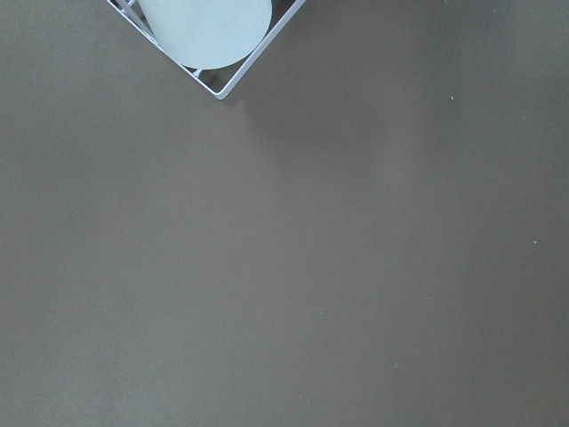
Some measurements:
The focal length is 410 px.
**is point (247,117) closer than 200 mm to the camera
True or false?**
False.

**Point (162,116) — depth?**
342 mm.

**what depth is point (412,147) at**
336 mm.

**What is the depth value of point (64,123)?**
345 mm.

